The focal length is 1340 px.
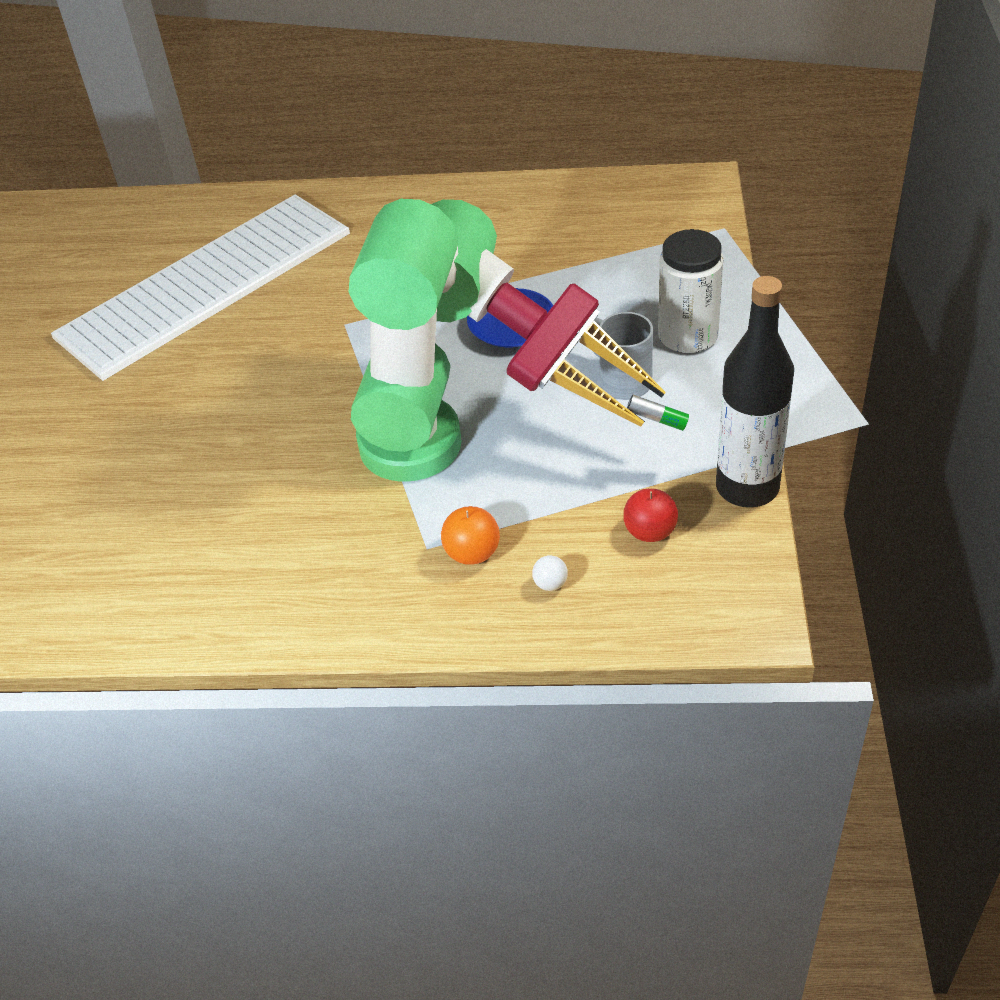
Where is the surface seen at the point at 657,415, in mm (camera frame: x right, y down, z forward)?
(182, -98, 1547)

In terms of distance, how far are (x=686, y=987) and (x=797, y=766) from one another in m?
0.517

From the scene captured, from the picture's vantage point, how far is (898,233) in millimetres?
2126

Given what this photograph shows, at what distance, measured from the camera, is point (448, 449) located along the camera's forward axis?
5.366 feet

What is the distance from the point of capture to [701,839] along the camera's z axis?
1.357 meters

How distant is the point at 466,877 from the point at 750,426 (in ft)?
1.902

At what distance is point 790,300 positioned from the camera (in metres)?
3.108

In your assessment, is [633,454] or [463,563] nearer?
[463,563]

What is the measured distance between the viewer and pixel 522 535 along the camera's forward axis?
1.574 metres

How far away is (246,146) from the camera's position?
12.170 ft

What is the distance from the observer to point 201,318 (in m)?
1.876

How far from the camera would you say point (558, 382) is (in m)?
1.556

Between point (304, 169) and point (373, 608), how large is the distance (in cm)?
236.1

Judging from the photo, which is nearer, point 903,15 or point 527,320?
point 527,320

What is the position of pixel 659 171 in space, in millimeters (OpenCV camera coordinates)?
(244, -503, 2050)

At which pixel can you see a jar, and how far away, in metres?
[690,290], 1.682 metres

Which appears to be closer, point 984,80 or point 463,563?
point 463,563

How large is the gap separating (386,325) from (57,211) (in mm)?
880

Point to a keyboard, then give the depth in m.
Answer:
[198, 286], 1.913 m
